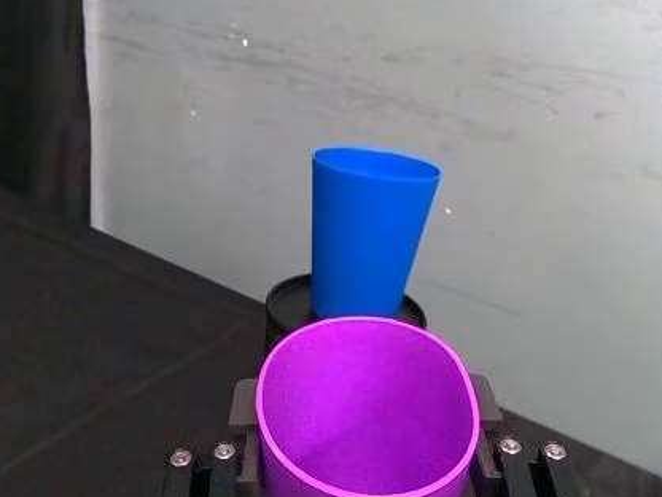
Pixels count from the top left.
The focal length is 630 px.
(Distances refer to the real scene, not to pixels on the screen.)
The estimated distance from point x=548, y=313 to point x=171, y=166 is 0.589 m.
Measured in 3D, the distance from point x=600, y=472 to point x=365, y=99 is 0.487 m.
Point x=199, y=316 lies at roughly 0.505 m from the camera.
Seen from the camera, point x=575, y=231 lies at a depth of 0.654 m.
